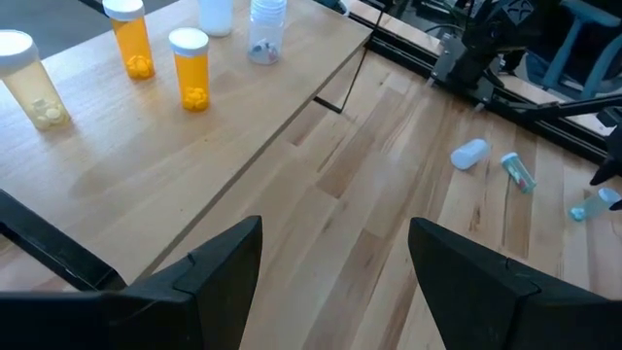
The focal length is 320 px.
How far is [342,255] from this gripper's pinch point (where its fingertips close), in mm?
275

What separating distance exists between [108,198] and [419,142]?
1.482 feet

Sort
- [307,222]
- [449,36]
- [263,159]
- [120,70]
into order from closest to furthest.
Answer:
[120,70], [307,222], [263,159], [449,36]

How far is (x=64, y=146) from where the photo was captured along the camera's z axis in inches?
8.53

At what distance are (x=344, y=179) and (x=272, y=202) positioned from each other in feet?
0.360

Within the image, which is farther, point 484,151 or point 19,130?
point 484,151

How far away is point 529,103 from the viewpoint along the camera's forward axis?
61.1 cm

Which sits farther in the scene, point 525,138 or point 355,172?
point 525,138

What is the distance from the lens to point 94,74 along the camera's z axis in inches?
10.30

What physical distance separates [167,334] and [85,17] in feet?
7.977

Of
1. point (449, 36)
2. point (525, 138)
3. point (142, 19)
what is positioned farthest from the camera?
point (449, 36)

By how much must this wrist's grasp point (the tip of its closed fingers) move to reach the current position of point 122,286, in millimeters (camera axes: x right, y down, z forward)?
(-106, 36, 47)

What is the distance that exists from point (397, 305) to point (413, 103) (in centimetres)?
37.5

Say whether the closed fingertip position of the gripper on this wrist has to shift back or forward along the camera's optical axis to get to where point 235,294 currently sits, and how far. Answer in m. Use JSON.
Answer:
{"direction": "back", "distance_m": 0.033}

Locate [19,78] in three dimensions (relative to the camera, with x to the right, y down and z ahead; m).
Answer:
(-0.178, -0.060, 0.189)

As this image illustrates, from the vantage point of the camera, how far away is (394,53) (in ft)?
2.124

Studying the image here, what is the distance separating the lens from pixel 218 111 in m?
0.266

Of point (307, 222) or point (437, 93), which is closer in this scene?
point (307, 222)

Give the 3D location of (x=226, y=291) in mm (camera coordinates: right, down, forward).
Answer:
(-19, 25, 70)

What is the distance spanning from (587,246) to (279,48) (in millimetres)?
523

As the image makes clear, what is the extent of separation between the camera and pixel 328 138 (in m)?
0.483

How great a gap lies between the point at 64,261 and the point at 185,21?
10.90 inches

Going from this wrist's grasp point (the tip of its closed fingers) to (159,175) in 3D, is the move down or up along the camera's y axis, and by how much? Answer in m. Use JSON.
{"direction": "up", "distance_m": 0.021}

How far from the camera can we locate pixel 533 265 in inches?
16.69

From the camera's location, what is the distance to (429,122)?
1.838ft

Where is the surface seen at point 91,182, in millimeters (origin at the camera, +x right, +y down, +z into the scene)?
(-146, 3, 205)

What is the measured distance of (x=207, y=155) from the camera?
0.238 metres
